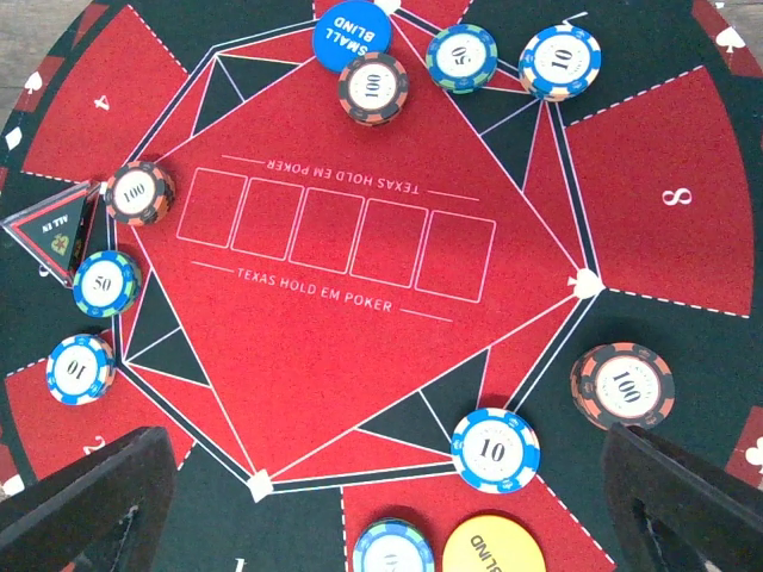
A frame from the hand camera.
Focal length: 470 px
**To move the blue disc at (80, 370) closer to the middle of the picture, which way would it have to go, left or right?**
right

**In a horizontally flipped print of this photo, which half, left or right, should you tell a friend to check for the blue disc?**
right

